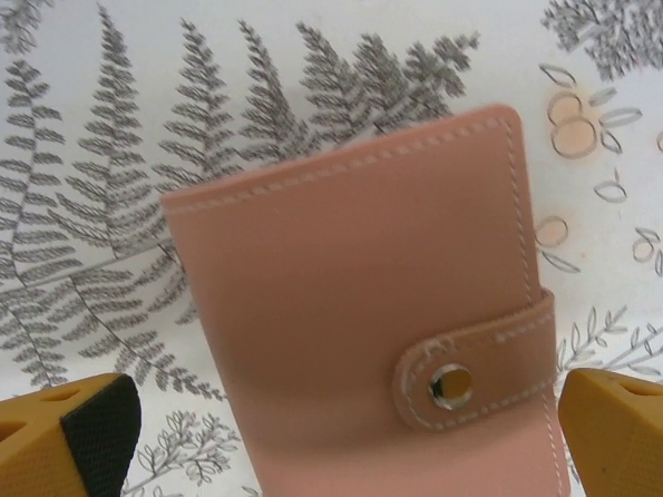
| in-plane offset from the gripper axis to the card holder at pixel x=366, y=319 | right by 4 millimeters, then up by 16 millimeters |
